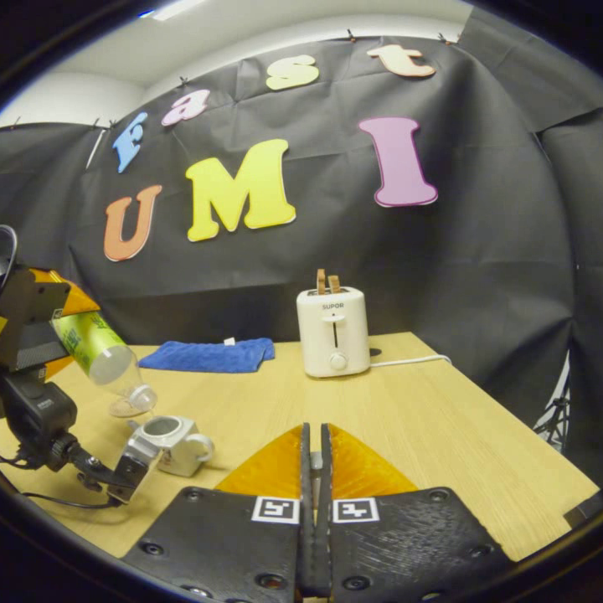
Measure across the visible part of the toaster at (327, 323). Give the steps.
Real size ≈ 12.2 cm
Opposite edges: (299, 326), (366, 319)
Apparent size = √((366 − 299)² + (326 − 319)²) = 67 px
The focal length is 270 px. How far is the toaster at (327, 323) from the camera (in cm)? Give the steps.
Distance = focal length × real size / apparent size = 270 × 12.2 / 67 = 49.2 cm
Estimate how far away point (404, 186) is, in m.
0.577
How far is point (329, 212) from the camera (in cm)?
65.6
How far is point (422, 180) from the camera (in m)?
0.563
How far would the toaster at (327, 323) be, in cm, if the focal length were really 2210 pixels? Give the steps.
Distance = focal length × real size / apparent size = 2210 × 12.2 / 67 = 402.4 cm
